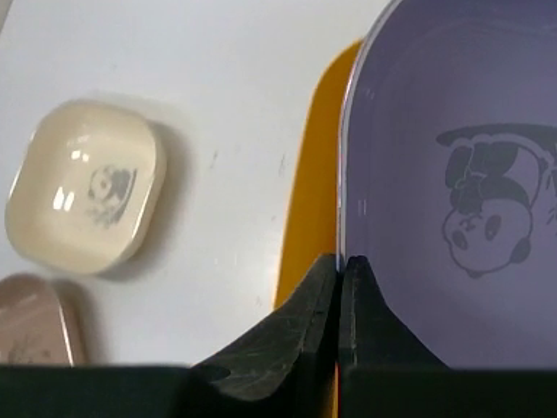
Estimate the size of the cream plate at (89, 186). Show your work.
Real size ≈ 15.2 cm
Edges: (59, 269), (114, 106)
Apparent size = √((114 - 59)² + (269 - 106)²) = 172 px
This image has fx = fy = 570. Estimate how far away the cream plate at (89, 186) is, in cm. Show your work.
Distance from the camera = focal length × real size / apparent size = 570 × 15.2 / 172 = 50.4 cm
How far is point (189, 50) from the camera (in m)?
0.52
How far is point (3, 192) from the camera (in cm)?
54.6
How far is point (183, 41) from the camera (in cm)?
52.0
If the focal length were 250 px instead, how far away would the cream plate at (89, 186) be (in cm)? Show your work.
Distance from the camera = focal length × real size / apparent size = 250 × 15.2 / 172 = 22.1 cm
